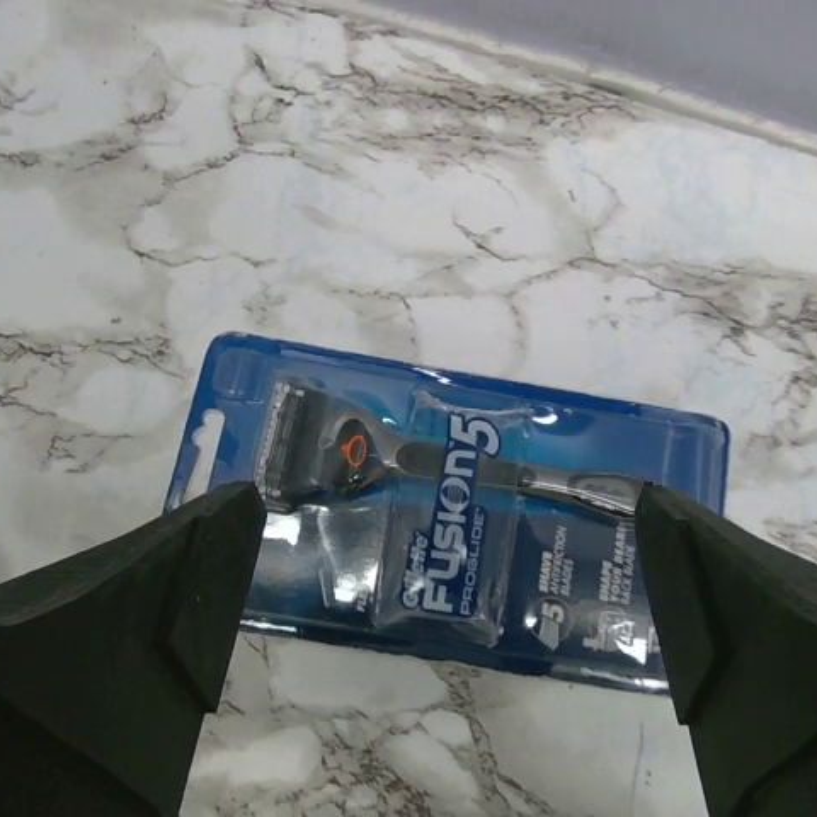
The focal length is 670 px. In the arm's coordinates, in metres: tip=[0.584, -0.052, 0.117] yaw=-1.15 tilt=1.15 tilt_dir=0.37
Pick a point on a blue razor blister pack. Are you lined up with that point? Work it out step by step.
Blue razor blister pack: at (450, 509)
Where the gripper would land if lowered vertically: (431, 538)
Error right in the picture: about 0.006 m
Error up in the picture: about 0.011 m
Picture right, in the arm's axes = (cos(yaw), sin(yaw)) = (cos(-1.15), sin(-1.15)) = (0.408, -0.913)
Picture up, in the arm's axes = (-sin(yaw), cos(yaw)) = (0.913, 0.408)
Move = error right * picture right + error up * picture up = 0.006 * (0.408, -0.913) + 0.011 * (0.913, 0.408) = (0.012, -0.001) m
Goal = tip + move = (0.584, -0.052) + (0.012, -0.001) = (0.596, -0.053) m
Length of the move = sqrt(0.012^2 + (-0.001)^2) = 0.012 m
Lined up (within 0.02 m)? 0.012 < 0.02, so yes
